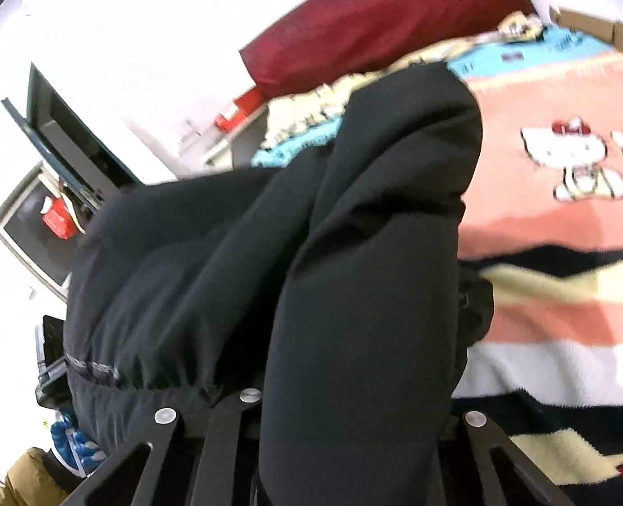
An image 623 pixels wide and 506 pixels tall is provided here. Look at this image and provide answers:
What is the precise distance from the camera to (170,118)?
3.877 feet

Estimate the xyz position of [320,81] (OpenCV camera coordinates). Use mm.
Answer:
(39, -836, 1173)

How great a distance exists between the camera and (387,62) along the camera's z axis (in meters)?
1.00

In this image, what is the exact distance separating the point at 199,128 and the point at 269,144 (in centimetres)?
46.6

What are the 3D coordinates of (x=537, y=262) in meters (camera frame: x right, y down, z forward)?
(0.206, 0.005, 0.193)

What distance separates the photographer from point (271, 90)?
1296 mm

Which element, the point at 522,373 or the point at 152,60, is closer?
the point at 522,373

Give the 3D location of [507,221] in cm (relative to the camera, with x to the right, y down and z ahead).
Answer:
(21.6, -3.9, 25.3)

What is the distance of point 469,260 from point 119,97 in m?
1.51

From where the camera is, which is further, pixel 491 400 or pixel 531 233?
pixel 531 233

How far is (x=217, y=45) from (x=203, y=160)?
767mm

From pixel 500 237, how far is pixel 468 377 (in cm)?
15.5

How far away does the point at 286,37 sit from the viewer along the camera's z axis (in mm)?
1053

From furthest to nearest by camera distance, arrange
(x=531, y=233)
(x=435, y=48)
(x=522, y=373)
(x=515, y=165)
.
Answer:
1. (x=435, y=48)
2. (x=515, y=165)
3. (x=531, y=233)
4. (x=522, y=373)

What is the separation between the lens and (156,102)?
3.677 ft

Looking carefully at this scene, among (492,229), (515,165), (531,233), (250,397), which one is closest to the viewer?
(250,397)

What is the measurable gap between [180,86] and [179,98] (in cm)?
9.6

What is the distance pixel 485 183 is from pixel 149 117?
1.42 m

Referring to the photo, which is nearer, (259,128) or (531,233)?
(531,233)

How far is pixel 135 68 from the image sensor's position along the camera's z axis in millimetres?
1010

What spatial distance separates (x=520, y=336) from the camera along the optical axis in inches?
6.64

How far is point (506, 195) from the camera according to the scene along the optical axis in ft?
0.91

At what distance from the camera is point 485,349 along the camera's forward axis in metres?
0.18
